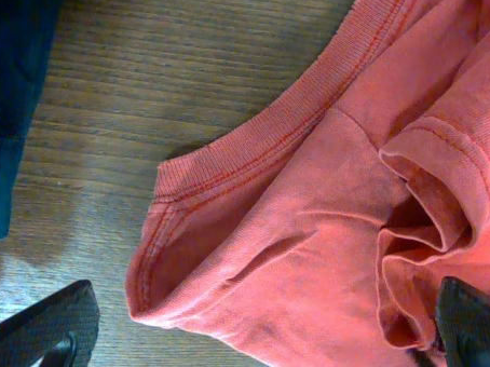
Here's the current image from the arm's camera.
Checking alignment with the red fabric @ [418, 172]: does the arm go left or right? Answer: right
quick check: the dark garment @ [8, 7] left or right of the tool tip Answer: left
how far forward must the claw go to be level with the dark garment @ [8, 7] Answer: 5.2cm
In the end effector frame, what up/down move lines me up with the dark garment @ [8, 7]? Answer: up 7.1cm
